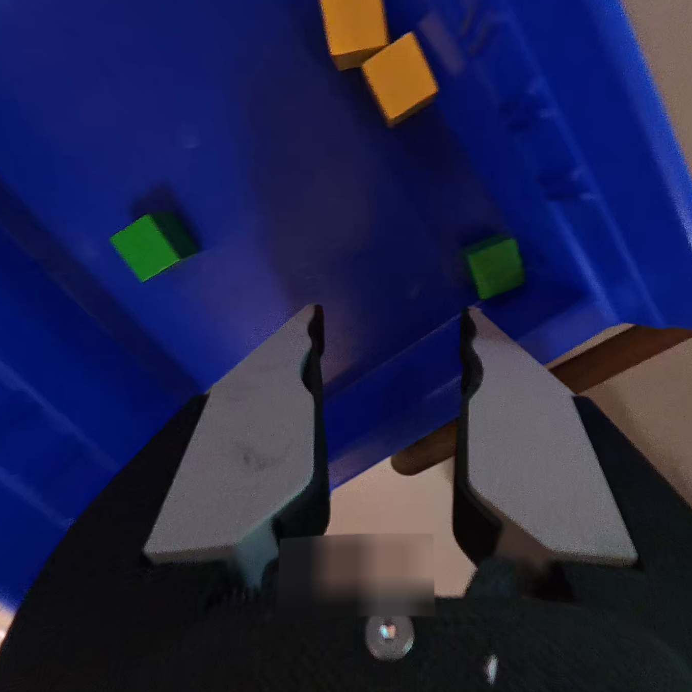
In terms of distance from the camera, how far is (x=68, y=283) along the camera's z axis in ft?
0.681

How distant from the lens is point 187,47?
16.7cm

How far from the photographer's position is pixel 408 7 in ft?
0.435

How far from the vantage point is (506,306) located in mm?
169

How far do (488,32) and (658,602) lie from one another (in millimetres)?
125

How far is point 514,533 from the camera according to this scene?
0.205 feet

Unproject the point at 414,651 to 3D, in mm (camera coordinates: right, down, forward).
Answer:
(8, 36, 48)

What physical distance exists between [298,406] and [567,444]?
0.182 feet

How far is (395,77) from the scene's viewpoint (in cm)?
14.3

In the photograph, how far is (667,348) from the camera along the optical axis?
186mm

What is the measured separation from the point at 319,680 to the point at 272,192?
17.4cm

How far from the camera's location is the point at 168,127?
178mm

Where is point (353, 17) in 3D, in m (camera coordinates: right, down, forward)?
(0.004, -0.111, 0.139)

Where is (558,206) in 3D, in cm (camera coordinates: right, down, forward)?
(6.7, -4.4, 12.1)

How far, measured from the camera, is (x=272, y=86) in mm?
168

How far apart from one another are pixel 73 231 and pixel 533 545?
0.218 meters

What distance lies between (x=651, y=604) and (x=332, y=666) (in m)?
0.043
